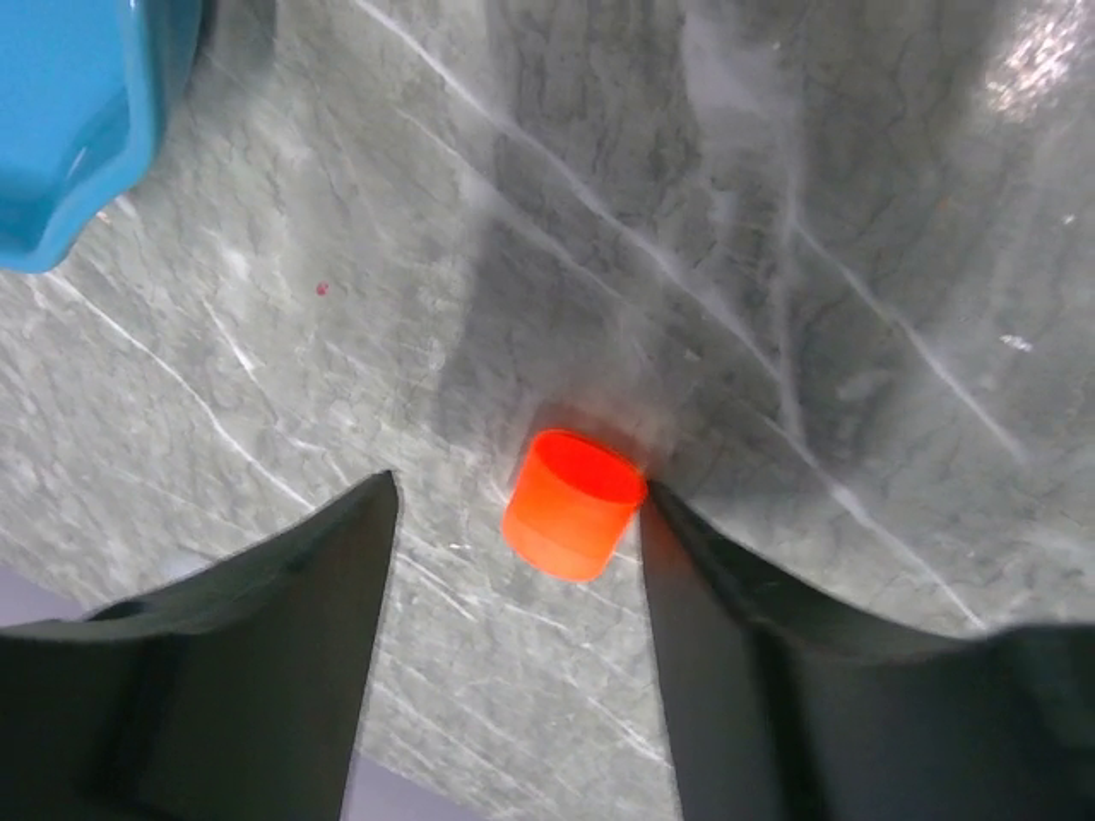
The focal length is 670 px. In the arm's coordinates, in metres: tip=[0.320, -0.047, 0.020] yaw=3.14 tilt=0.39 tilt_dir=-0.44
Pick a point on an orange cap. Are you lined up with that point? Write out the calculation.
Orange cap: at (574, 500)
Where the gripper would land: (518, 494)
Error right in the picture: about 0.015 m
Error up in the picture: about 0.011 m
Picture right, in the arm's axes = (cos(yaw), sin(yaw)) = (cos(3.14), sin(3.14)) = (-1.000, 0.002)
Picture up, in the arm's axes = (-sin(yaw), cos(yaw)) = (-0.002, -1.000)
Move = error right * picture right + error up * picture up = 0.015 * (-1.000, 0.002) + 0.011 * (-0.002, -1.000) = (-0.015, -0.011) m
Target = tip + move = (0.320, -0.047) + (-0.015, -0.011) = (0.305, -0.058) m
Length of the move = sqrt((-0.015)^2 + (-0.011)^2) = 0.019 m
Lined up (within 0.02 m)? 0.019 < 0.02, so yes
